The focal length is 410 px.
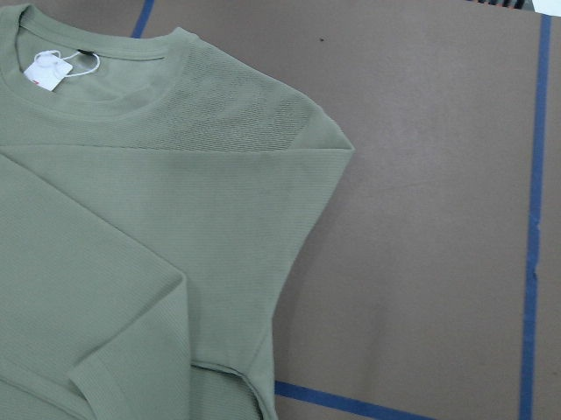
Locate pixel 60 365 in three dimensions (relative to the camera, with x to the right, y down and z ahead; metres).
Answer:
(-0.173, 0.123, 0.316)

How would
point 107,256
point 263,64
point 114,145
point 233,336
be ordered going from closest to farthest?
point 233,336
point 107,256
point 114,145
point 263,64

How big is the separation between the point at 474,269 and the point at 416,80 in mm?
185

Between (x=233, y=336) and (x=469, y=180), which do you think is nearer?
(x=233, y=336)

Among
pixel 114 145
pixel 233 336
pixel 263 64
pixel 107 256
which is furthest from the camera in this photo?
pixel 263 64

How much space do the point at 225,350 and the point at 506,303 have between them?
0.228 meters

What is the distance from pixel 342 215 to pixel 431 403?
16.1 centimetres

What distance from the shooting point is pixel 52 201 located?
35.6cm

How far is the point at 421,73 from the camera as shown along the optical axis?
392 millimetres

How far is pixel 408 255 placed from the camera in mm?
340

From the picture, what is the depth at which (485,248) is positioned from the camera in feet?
1.118

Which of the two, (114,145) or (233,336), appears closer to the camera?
(233,336)

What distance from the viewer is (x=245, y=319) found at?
32.1 centimetres

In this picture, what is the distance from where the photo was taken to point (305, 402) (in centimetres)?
30.8

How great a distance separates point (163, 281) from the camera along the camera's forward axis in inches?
13.17

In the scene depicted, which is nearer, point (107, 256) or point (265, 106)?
point (107, 256)

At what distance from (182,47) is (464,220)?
1.027 feet

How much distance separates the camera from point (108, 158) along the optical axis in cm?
37.0

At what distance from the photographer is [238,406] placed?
0.304m

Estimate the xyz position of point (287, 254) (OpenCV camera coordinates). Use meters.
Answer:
(0.005, 0.038, 0.341)

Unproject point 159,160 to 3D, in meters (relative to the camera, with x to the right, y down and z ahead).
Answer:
(-0.111, -0.044, 0.369)

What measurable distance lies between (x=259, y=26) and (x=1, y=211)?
0.298m

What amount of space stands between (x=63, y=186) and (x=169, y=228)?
106 millimetres
